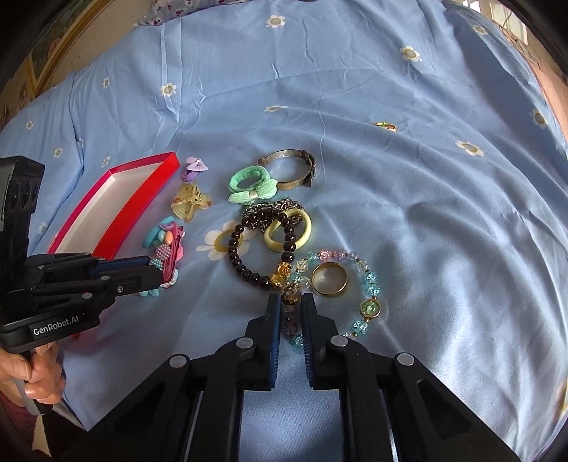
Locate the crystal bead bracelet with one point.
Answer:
[369,284]

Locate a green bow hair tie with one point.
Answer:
[249,185]

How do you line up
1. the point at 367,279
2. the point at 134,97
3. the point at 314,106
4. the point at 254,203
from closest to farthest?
the point at 367,279, the point at 254,203, the point at 314,106, the point at 134,97

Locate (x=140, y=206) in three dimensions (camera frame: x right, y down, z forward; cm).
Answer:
(-19.0, -4.8, 23.2)

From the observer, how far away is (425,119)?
26.8cm

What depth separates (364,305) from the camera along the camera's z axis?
11.4 centimetres

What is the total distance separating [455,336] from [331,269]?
0.09m

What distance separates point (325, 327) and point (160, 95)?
2.116 ft

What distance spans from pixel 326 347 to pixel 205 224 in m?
0.16

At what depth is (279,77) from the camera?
38.2 centimetres

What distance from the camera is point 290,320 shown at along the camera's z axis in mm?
116

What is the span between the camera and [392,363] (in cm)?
6.5

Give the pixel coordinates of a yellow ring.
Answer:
(307,227)

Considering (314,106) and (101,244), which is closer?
(101,244)

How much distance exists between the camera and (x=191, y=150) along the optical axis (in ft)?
1.09

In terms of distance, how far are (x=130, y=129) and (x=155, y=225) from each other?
0.52 m

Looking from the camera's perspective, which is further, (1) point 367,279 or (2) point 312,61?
(2) point 312,61

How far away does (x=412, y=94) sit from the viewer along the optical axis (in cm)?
29.7

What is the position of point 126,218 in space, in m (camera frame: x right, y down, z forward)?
(-0.195, -0.031, 0.209)

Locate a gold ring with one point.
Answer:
(330, 279)

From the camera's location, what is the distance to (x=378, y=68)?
1.043 feet

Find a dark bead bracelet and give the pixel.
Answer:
(245, 270)

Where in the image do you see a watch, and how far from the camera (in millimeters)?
(295, 167), 222 millimeters
